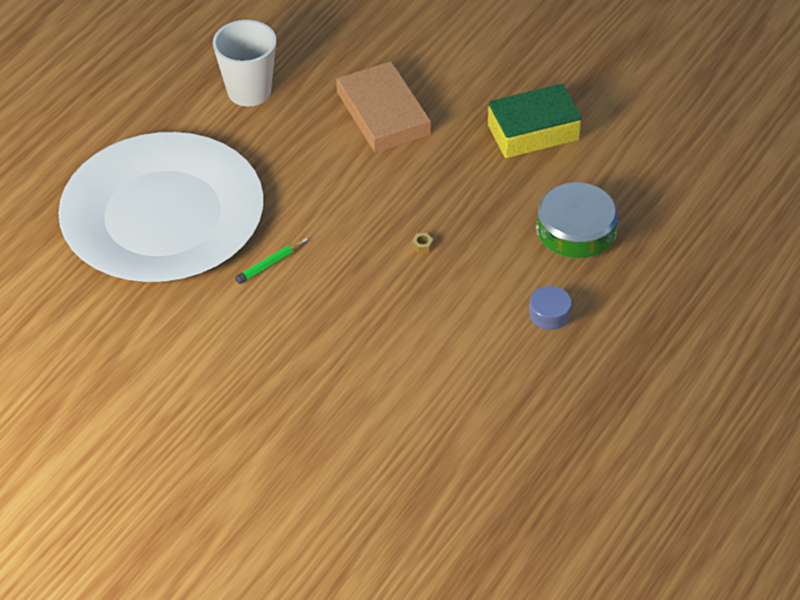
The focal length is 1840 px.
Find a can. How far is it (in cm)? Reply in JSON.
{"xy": [577, 220], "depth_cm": 192.8}
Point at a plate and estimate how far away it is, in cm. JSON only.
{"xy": [161, 206], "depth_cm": 198.9}
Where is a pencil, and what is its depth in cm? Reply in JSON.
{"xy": [267, 262], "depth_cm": 192.9}
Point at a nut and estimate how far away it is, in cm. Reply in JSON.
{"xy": [422, 238], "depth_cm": 195.3}
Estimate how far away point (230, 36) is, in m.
2.077
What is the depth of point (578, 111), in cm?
202.9
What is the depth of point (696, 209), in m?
1.984
